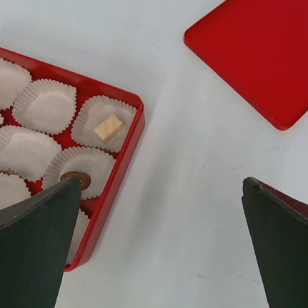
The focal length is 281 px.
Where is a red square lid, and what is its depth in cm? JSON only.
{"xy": [286, 43], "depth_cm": 40.7}
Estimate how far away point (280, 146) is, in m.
0.365
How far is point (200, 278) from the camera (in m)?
0.321
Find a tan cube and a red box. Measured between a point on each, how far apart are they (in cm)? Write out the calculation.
Tan cube: at (108, 127), depth ≈ 34.9 cm
Red box: at (122, 165), depth ≈ 31.9 cm
Gap in the image plane ≈ 5.1 cm
Depth gap = 34.9 − 31.9 = 3.0 cm
Straight-line distance = √(gap in the image plane² + depth gap²) = √(5.1² + 3.0²) = 5.9 cm
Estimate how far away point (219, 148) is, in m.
0.363
